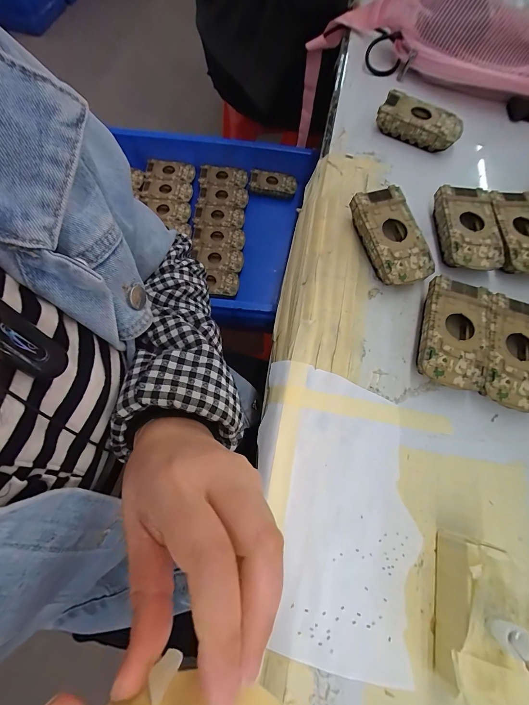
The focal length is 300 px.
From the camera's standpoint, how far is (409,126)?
1.121ft

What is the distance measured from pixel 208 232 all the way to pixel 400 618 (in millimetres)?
587

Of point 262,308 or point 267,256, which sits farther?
point 267,256

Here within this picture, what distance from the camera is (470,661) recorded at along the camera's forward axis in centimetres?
16.0

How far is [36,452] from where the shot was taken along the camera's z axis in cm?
15.8

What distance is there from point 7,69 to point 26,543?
22.5 cm

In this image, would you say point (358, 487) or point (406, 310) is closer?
point (358, 487)

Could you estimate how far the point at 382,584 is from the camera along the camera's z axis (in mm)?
198

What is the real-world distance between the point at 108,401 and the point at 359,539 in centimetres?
19.5

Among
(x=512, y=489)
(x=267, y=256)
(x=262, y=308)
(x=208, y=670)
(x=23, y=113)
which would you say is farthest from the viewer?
(x=267, y=256)

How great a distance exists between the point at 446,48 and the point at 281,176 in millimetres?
308

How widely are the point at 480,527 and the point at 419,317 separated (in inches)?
6.67

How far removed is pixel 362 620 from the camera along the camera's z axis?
0.624ft

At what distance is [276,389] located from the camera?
9.78 inches

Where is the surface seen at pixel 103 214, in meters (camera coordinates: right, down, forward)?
(-0.094, -0.081, 0.174)

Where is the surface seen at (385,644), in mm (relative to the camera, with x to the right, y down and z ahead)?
(76, 183, 186)

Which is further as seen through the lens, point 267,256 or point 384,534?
point 267,256

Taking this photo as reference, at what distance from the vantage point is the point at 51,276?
0.158 metres

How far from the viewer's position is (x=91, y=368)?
0.181m

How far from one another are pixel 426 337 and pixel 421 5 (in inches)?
17.54

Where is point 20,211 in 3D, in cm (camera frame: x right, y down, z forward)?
(-11.5, -6.6, 13.9)

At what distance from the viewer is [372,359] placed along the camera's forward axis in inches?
10.15

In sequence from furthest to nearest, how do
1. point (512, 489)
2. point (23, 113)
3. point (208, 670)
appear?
point (512, 489) > point (23, 113) > point (208, 670)
